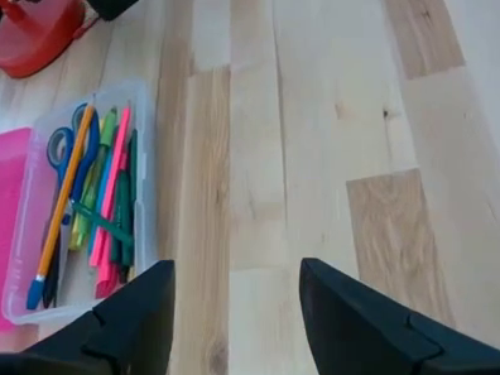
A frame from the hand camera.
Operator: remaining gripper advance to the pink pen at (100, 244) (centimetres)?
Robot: 20.7 cm
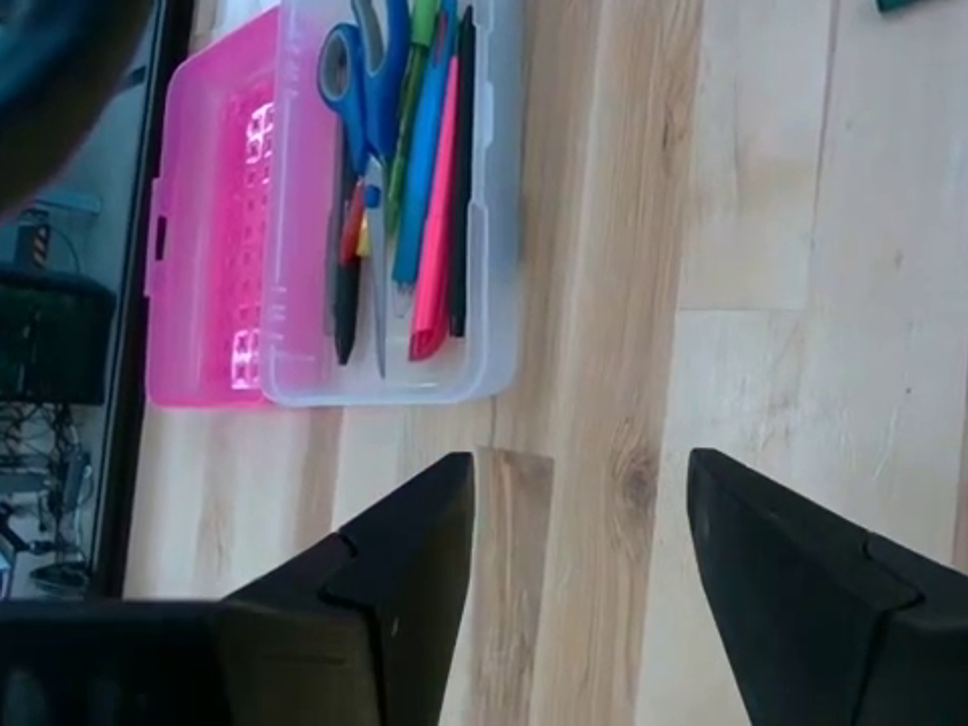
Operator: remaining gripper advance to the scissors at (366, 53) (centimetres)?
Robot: 22.9 cm
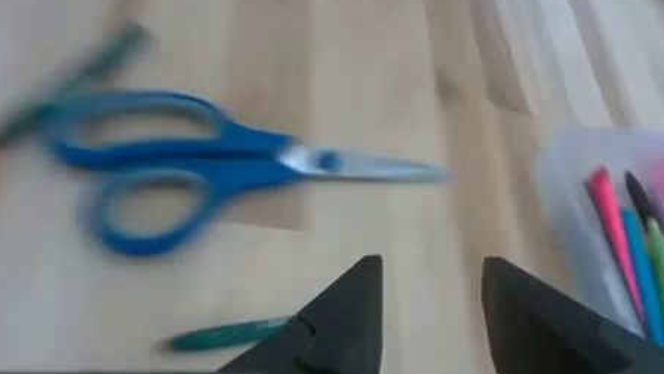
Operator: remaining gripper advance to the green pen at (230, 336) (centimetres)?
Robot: 6.0 cm
